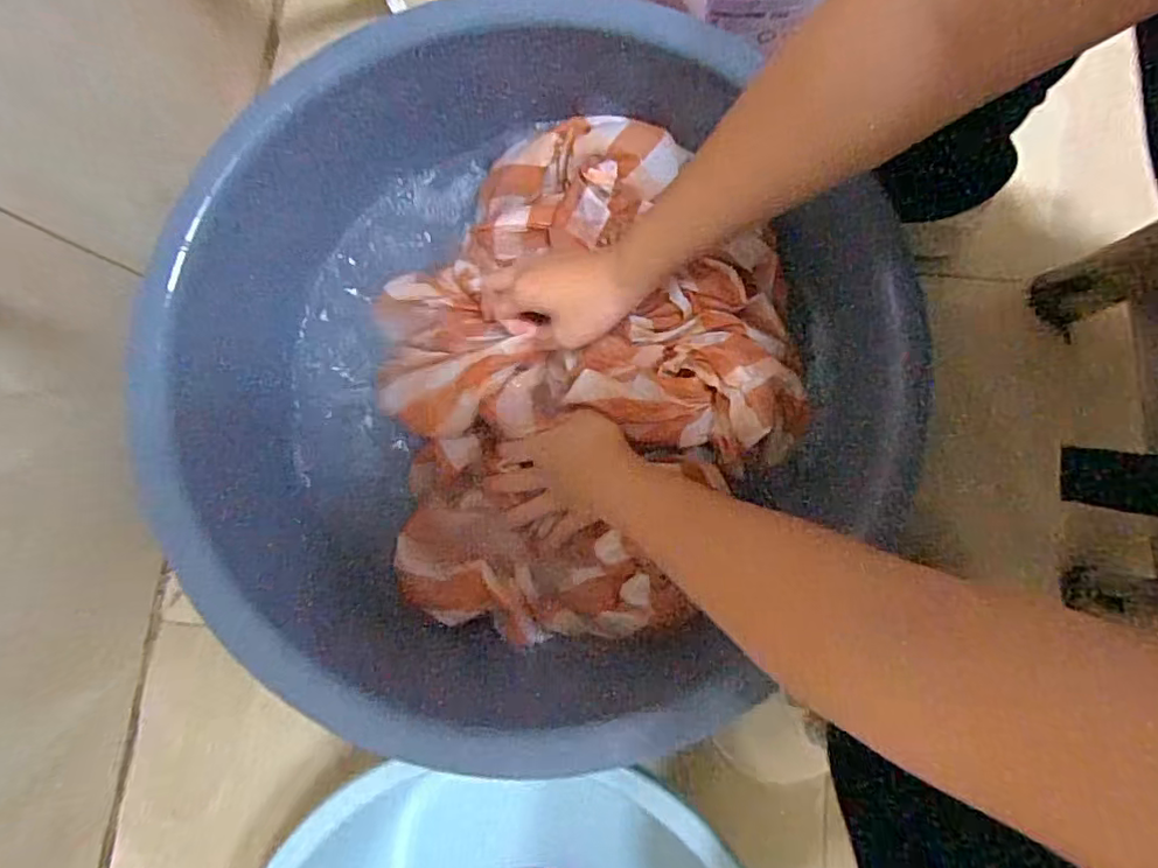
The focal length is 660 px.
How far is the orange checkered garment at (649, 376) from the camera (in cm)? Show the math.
Opposite edges: (590, 115), (590, 636)
Real size ≈ 40.8 cm
Apparent size = 636 - 115 = 521 px
Distance = focal length × real size / apparent size = 660 × 40.8 / 521 = 51.7 cm
